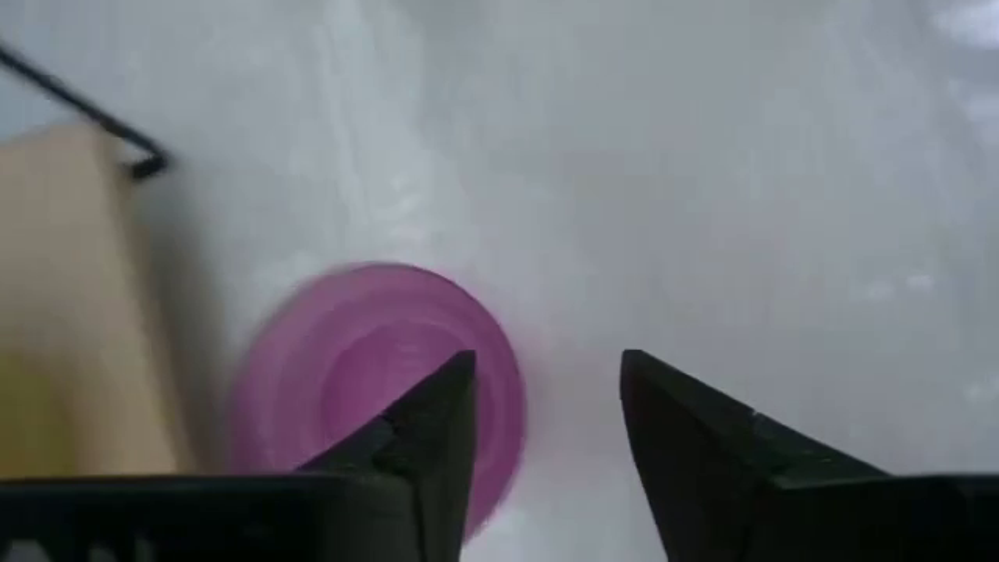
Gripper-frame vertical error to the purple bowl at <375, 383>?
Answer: Down: 7 cm.
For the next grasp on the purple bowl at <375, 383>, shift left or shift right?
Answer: Left.
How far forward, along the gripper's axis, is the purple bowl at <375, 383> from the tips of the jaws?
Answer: Approximately 12 cm.
